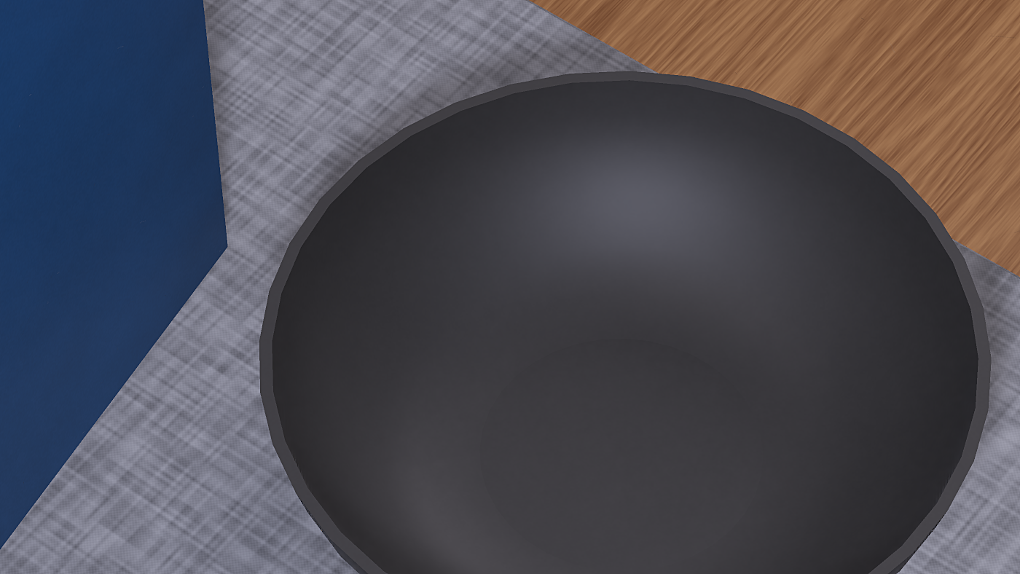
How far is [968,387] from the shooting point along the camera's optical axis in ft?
3.015

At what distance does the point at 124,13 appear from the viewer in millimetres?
885

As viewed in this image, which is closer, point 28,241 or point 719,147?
point 28,241

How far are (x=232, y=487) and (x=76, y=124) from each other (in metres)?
0.112

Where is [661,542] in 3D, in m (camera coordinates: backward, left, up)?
(-0.936, -0.036, -0.060)

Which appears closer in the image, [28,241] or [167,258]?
[28,241]

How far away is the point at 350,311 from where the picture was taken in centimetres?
95.4

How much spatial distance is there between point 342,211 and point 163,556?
9.3cm

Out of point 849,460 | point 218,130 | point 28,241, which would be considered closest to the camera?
point 28,241

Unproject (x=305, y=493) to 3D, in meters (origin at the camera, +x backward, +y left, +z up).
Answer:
(-0.895, 0.046, -0.047)

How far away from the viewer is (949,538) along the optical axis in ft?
3.088

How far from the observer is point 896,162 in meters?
2.162

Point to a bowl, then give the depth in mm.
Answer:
(624,341), 972 mm

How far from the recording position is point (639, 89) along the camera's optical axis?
97.0cm

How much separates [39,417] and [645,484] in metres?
0.145

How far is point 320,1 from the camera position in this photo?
104.5cm

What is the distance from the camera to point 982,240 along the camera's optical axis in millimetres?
2129

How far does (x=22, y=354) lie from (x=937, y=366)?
0.705 feet
